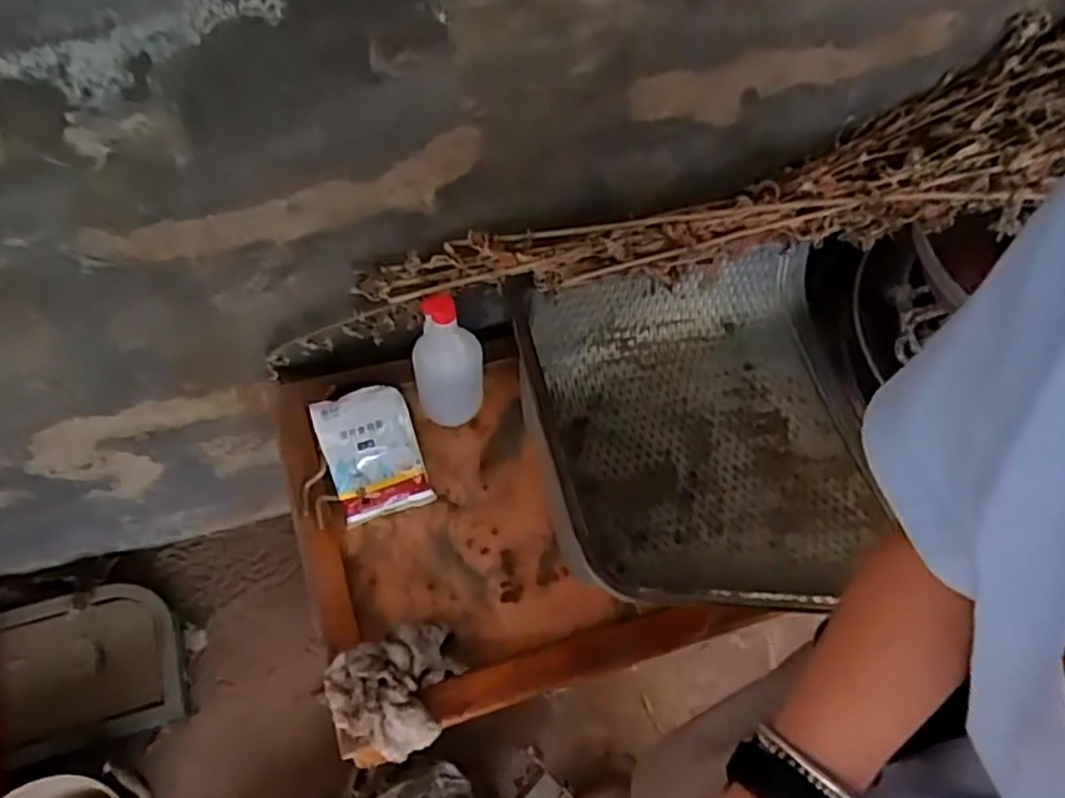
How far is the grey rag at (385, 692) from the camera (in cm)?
79.1
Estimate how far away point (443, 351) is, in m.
0.877
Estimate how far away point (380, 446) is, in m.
0.910
